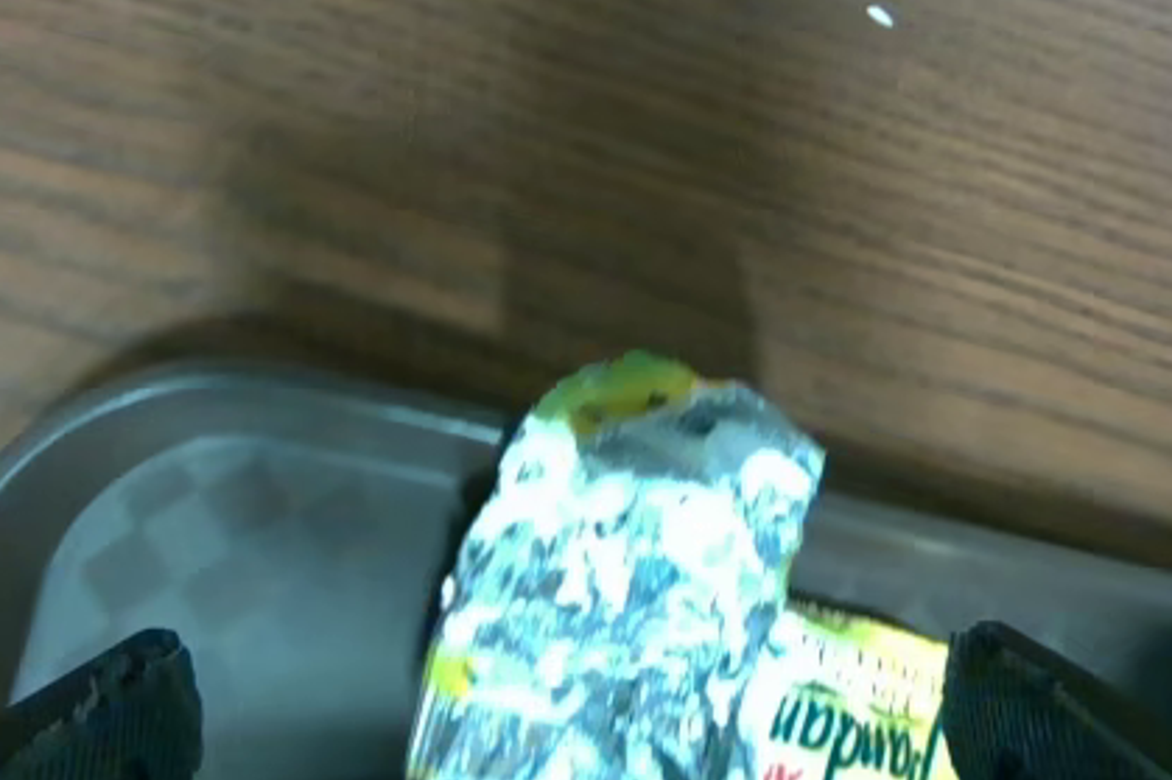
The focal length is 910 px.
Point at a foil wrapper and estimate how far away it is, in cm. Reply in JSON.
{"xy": [616, 588], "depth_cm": 15.4}
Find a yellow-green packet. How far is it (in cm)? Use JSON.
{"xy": [840, 719], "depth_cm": 18.0}
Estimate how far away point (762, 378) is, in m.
0.19
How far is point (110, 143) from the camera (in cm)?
16.8
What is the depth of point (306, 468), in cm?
16.9
